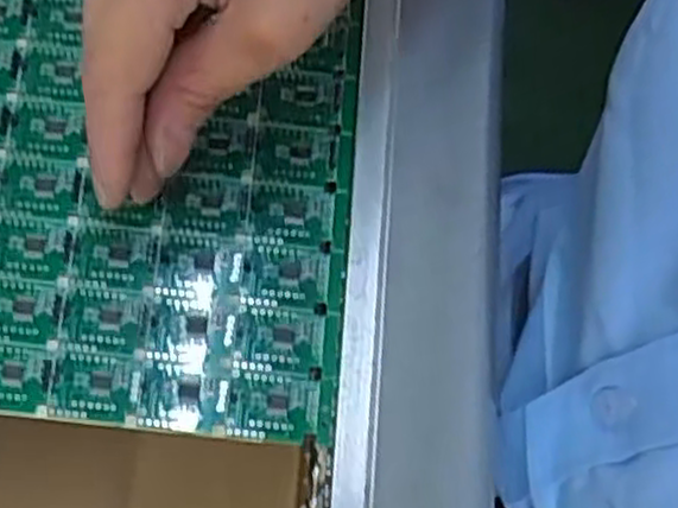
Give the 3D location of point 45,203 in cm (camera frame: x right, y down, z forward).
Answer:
(-9.7, -1.7, 28.4)

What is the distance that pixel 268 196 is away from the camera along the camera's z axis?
298mm

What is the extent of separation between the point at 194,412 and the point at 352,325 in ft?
0.185

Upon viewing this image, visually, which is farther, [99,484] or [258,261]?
[99,484]

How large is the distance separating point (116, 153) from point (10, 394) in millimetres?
81

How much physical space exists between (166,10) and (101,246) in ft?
0.284

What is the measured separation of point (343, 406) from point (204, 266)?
0.065m

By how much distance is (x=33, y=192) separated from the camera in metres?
0.286

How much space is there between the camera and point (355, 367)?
27.1cm

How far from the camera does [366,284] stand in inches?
11.06

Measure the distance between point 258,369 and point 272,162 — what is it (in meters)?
0.074

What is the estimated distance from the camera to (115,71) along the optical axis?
0.761 ft

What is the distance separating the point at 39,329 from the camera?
26.6cm

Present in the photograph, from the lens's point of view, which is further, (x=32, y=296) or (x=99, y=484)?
(x=99, y=484)

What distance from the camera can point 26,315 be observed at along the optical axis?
26.7 centimetres

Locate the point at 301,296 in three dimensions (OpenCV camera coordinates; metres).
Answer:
(-0.013, 0.014, 0.285)

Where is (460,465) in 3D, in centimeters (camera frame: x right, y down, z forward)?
(3.6, 6.4, 26.3)

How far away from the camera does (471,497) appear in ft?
0.852

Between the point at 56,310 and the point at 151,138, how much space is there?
0.062m

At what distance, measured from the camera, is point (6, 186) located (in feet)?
0.937
